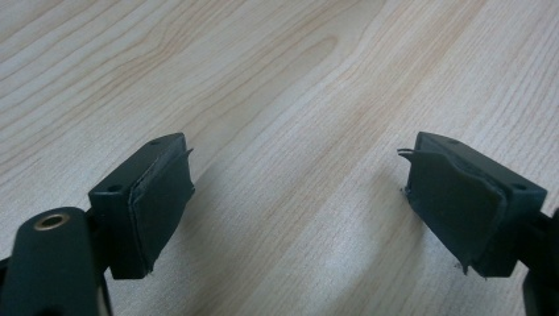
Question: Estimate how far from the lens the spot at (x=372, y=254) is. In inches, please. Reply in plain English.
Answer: 4 inches, roughly.

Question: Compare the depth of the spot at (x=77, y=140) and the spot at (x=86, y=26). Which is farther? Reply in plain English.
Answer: The spot at (x=86, y=26) is the more distant one.

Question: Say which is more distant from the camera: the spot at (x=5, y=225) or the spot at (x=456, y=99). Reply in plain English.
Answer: Looks like the spot at (x=456, y=99).

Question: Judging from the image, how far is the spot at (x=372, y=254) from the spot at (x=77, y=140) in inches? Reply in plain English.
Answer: That's roughly 5 inches.

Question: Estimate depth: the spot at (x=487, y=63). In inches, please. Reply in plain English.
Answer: Its depth is about 5 inches.

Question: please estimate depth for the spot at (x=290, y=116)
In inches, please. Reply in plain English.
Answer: Approximately 5 inches.

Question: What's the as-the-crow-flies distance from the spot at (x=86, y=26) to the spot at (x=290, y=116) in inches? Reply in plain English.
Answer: That's roughly 4 inches.

